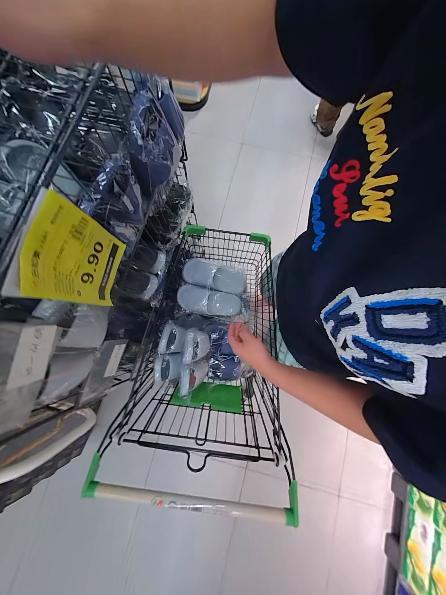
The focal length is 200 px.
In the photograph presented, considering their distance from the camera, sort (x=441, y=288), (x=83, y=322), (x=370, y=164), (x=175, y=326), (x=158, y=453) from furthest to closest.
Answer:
(x=175, y=326) > (x=158, y=453) > (x=83, y=322) > (x=370, y=164) > (x=441, y=288)

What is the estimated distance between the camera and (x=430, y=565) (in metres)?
1.056

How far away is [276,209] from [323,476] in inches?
88.04

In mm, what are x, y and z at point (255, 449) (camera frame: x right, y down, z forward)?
(92, 430, 580)

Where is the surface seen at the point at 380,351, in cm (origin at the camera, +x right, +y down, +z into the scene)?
(16.3, 5.6, 21.1)

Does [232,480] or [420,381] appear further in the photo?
[232,480]

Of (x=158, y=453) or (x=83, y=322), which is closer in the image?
(x=83, y=322)

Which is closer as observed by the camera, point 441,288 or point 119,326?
point 441,288

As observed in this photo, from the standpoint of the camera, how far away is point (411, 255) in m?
0.190

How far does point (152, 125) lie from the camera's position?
0.421 metres

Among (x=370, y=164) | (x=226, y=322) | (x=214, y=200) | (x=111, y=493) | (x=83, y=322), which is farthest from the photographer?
(x=214, y=200)

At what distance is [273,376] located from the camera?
0.426 metres

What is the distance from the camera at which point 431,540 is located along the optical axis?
1.081 m

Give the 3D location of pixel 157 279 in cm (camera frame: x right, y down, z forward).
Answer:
(-24.3, -6.8, 75.4)

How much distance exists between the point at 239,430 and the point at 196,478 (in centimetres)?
17.1

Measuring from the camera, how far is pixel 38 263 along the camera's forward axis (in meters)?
0.274

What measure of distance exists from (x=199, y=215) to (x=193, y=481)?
6.728ft

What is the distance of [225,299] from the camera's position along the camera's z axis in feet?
2.789

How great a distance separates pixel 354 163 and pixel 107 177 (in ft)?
1.372

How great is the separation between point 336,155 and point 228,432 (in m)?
0.718

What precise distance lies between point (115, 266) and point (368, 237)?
0.448 meters

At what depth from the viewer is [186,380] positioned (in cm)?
72.6

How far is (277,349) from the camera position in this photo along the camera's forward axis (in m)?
0.663
